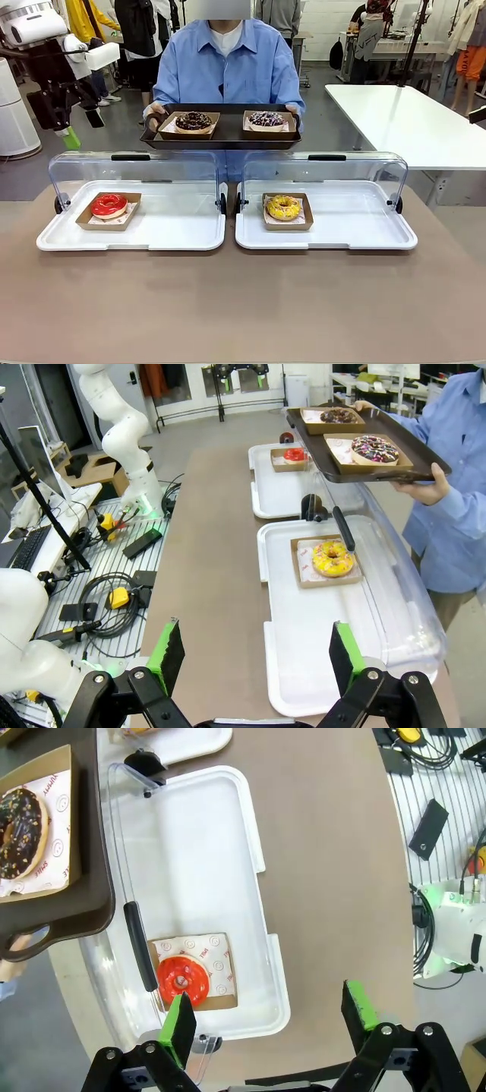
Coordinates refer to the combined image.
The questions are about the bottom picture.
[request] Report the depth value at the surface at (320, 991). Use millimeters.
[reply] 459
[request] Find the difference in distance from the camera, the surface at (473, 850) versus the surface at (212, 893). Use millimeters.
[reply] 85
[request] The red donut at (183, 980) is how far from the camera in millimeters?
[reply] 433
[request] The surface at (421, 893) is how far from the camera in millimeters?
[reply] 541
[request] Say the depth of the surface at (119, 1041). Use millimeters.
[reply] 337
[request] Next: depth of the surface at (329, 1036) minus depth of the surface at (130, 1058). Use millimeters.
[reply] 372
